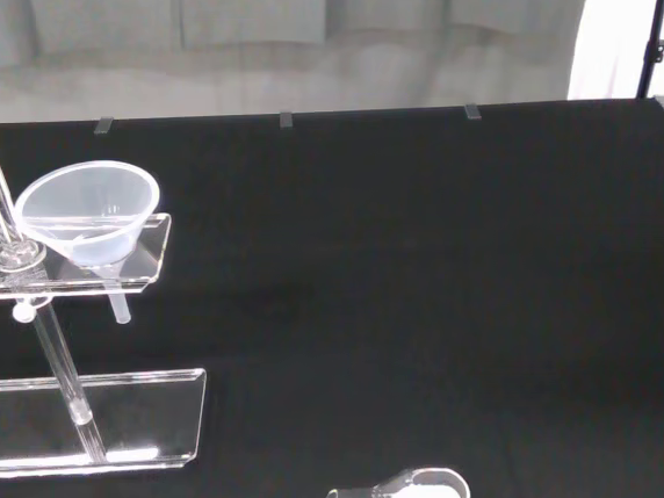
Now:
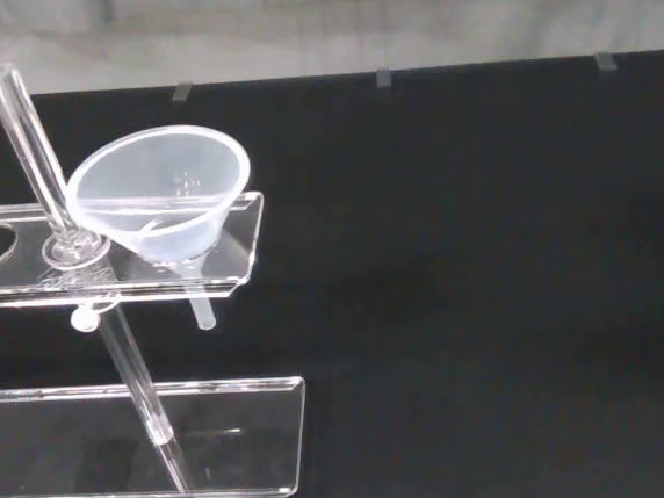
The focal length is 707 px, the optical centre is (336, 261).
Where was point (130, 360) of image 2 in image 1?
[58, 351]
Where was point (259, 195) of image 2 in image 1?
[167, 216]
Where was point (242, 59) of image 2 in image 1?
[161, 96]
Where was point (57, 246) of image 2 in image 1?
[3, 254]
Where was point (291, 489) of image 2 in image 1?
[191, 455]
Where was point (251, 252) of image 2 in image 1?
[159, 259]
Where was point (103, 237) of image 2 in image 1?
[41, 246]
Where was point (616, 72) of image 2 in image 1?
[480, 122]
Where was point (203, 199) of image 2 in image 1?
[121, 218]
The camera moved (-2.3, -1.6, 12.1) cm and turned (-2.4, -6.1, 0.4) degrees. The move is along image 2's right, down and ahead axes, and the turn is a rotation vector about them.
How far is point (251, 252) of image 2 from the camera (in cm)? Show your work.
In image 1: (159, 259)
Lens distortion: small
Corrected for the turn = (159, 259) rotated by (2.4, 6.1, -0.4) degrees = (237, 231)
Parallax in y = 231 - 252 = -21 px
Pixels from centre = 231 - 261 = -30 px
Depth = (focal length * move down - pixels from centre * move ahead) / parallax = (707 * (-1.6) - (-30) * 12.1) / (-21) = (-1131.2 - (-363)) / (-21) = -768.2 / (-21) = 36.6 cm
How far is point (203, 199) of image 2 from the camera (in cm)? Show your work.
In image 1: (121, 218)
Lens distortion: small
Corrected for the turn = (121, 218) rotated by (2.4, 6.1, -0.4) degrees = (200, 191)
Parallax in y = 191 - 199 = -8 px, too small to triangulate
Depth ~ 37.4 cm
